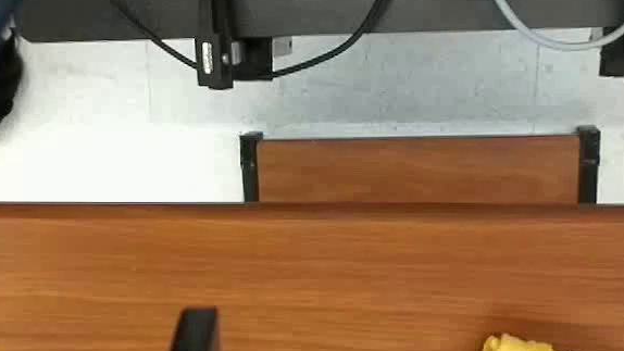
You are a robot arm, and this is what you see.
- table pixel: (95,288)
